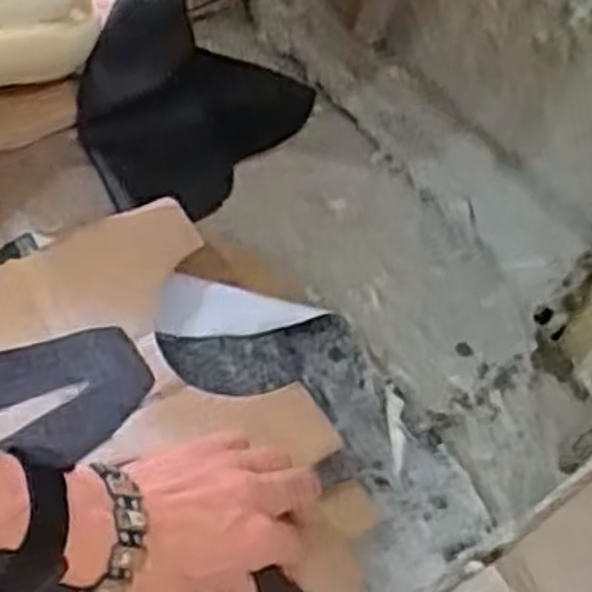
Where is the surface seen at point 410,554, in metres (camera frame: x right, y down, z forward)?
(0.071, 0.161, 0.577)

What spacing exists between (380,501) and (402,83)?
0.358 meters

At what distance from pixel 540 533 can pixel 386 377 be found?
0.499 ft

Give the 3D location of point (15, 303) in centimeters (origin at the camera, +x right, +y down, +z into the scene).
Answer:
(-19.2, 0.5, 62.1)

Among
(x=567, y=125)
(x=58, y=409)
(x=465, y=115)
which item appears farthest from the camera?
(x=465, y=115)

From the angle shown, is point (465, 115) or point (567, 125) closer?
point (567, 125)

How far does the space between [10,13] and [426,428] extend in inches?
16.66

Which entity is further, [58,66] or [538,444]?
[58,66]

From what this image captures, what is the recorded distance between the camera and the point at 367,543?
22.51 inches

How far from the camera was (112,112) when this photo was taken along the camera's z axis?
750mm

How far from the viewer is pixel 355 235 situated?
0.734 meters

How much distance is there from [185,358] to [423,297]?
0.629 ft

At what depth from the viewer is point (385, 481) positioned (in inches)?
23.82

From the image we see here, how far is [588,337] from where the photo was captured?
0.680 m

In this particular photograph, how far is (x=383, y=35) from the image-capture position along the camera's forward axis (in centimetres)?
78.1

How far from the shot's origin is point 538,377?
687 mm

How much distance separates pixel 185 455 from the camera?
0.484 meters

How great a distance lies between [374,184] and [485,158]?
91mm

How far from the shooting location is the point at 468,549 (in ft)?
1.914

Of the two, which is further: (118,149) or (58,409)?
(118,149)

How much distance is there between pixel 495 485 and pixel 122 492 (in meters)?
0.283

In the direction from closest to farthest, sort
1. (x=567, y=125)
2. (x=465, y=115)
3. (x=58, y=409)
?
1. (x=58, y=409)
2. (x=567, y=125)
3. (x=465, y=115)

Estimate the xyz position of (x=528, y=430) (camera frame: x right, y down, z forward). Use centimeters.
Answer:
(15.9, 9.3, 65.2)
